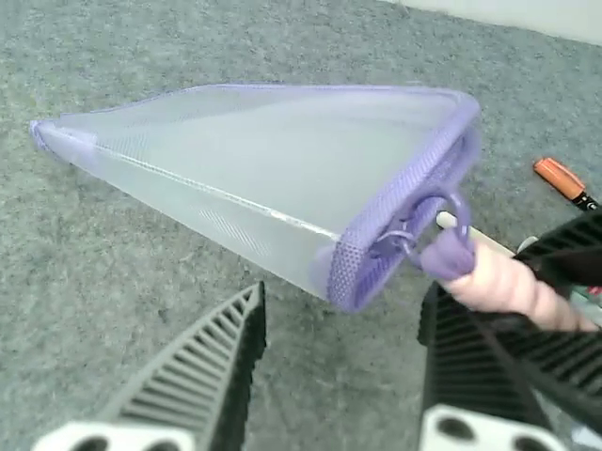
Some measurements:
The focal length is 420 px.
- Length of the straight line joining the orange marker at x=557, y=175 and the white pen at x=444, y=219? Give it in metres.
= 0.121
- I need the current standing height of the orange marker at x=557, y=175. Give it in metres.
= 0.018
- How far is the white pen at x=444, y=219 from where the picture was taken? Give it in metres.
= 0.315
